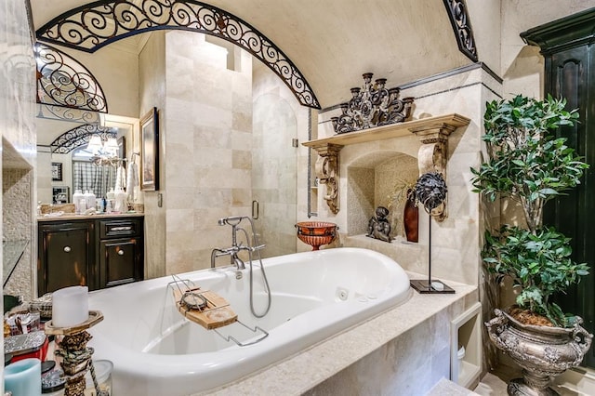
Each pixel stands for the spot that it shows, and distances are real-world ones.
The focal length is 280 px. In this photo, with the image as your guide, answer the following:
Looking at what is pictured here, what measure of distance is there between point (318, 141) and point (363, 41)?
0.92 metres

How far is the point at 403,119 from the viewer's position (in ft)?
7.41

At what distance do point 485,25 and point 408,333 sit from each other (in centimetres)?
213

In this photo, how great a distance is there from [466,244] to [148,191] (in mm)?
3222

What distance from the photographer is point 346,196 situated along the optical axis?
284 cm

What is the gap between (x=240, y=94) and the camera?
3.28m

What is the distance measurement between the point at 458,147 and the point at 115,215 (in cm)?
371

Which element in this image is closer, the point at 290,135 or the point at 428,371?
the point at 428,371

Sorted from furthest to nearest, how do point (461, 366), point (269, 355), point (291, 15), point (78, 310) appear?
point (291, 15) > point (461, 366) > point (269, 355) > point (78, 310)

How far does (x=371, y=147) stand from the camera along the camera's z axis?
2.59 m

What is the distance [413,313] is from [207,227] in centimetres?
221

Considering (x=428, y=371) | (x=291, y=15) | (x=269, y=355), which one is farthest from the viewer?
(x=291, y=15)

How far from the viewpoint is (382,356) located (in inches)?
48.4

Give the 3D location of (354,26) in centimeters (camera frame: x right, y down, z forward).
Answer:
(45, -136, 226)

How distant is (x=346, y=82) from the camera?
2.71m

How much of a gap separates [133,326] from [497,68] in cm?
304

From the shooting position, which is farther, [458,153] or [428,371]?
[458,153]

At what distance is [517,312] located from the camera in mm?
1762

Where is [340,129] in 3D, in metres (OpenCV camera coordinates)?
(0.41, -0.65, 2.69)

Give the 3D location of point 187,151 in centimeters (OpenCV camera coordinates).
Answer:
(-113, -48, 292)

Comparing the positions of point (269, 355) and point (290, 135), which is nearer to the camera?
point (269, 355)

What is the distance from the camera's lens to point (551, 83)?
1.92 metres

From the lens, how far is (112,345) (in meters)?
1.05
